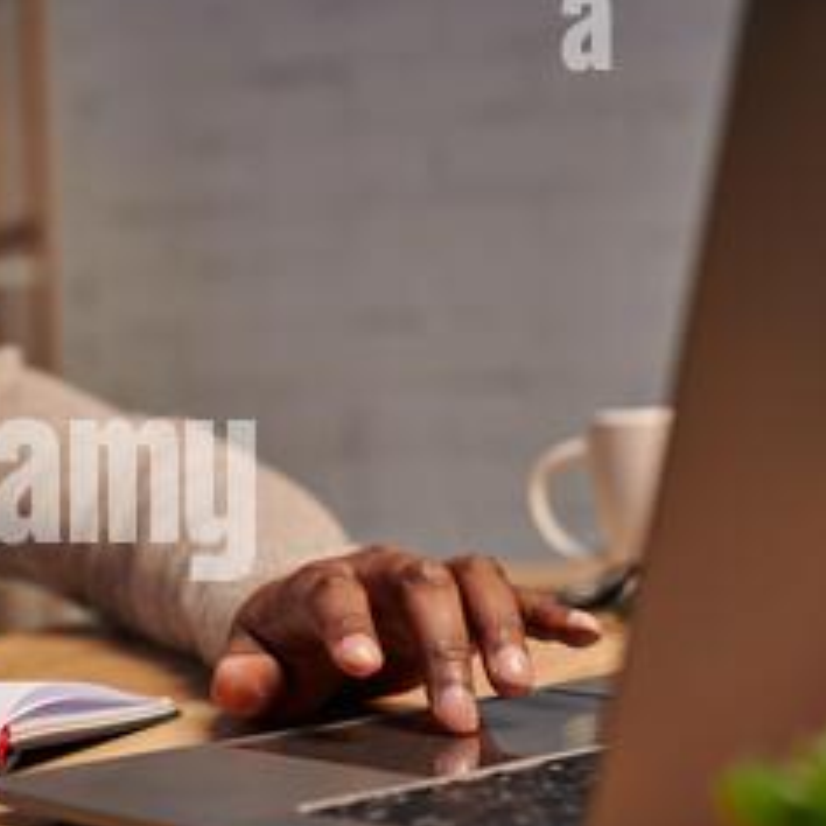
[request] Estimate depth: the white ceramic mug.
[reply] 1.52m
